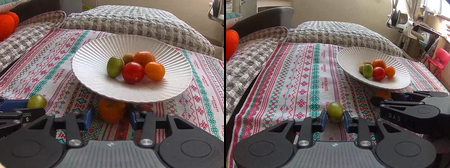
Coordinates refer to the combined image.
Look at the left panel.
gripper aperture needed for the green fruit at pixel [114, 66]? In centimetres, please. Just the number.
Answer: 2.7
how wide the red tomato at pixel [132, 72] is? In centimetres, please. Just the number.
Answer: 3.6
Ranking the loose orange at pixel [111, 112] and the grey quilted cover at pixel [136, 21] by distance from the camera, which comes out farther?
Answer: grey quilted cover
